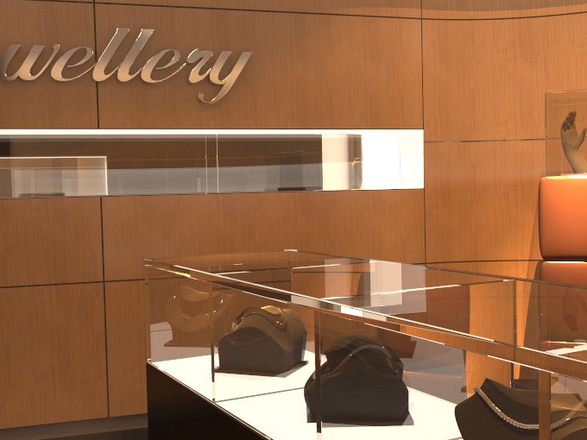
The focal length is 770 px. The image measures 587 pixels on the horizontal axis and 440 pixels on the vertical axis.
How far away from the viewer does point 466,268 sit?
531 centimetres

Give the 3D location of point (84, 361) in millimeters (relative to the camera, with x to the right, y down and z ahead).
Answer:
(-1257, 853, 4608)

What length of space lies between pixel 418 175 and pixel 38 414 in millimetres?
2853

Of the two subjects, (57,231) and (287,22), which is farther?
(287,22)

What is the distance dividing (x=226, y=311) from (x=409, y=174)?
3311 millimetres

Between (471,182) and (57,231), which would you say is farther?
(471,182)

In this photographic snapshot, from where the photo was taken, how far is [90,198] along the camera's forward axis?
4590mm

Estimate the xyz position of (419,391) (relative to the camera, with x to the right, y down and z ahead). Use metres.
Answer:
(0.22, 0.30, 1.32)

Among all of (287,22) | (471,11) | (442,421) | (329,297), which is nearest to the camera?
(442,421)

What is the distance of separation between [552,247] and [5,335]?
10.6 ft

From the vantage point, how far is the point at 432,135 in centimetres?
523

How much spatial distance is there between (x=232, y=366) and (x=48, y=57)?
306cm

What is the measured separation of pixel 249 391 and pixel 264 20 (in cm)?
336

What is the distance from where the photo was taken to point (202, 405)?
2259 mm

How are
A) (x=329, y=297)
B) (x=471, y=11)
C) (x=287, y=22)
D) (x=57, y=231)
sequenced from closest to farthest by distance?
(x=329, y=297)
(x=57, y=231)
(x=287, y=22)
(x=471, y=11)

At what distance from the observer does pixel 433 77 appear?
205 inches

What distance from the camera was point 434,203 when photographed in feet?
17.2

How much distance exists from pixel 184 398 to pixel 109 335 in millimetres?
2381

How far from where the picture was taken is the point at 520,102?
5244mm

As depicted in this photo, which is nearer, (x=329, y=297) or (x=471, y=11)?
(x=329, y=297)

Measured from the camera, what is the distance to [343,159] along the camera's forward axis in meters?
5.06

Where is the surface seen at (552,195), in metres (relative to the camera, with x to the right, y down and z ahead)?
(1.50, -0.14, 4.43)

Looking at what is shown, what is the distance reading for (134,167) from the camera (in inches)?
184
